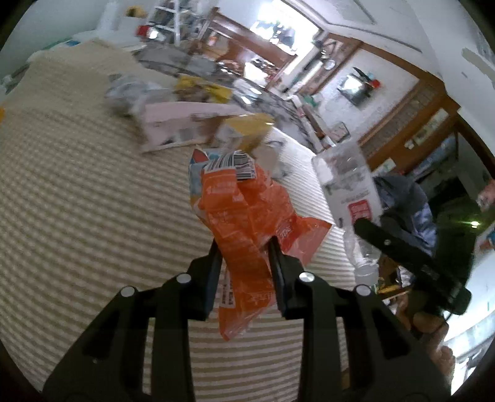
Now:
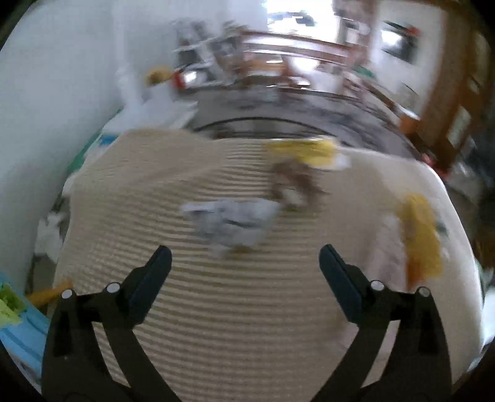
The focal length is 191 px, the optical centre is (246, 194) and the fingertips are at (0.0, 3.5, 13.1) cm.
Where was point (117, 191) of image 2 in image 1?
[65, 64]
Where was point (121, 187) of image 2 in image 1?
[69, 63]
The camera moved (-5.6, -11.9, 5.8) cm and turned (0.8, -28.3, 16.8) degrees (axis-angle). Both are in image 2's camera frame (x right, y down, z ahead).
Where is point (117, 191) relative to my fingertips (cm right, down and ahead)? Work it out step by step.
Same point in image 1: (65, 64)
Lens distortion: too large to triangulate
Estimated depth ≈ 22.0 cm
Right of the camera ≈ -17.7 cm
Down from the camera ≈ -0.4 cm
Offset = (right, down, depth) − fingertips = (-17.7, -0.4, 22.0) − (0.0, 3.5, 13.1) = (-17.7, -3.9, 8.9) cm
If I closed now, would that point be between the fingertips? no
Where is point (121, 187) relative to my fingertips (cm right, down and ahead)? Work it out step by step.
Same point in image 1: (69, 63)
Lens distortion: too large to triangulate
Estimated depth ≈ 22.1 cm
Right of the camera ≈ -17.1 cm
Down from the camera ≈ -0.9 cm
Offset = (right, down, depth) − fingertips = (-17.1, -0.9, 22.1) − (0.0, 3.5, 13.1) = (-17.1, -4.4, 9.0) cm
If I closed now, would that point be between the fingertips? no
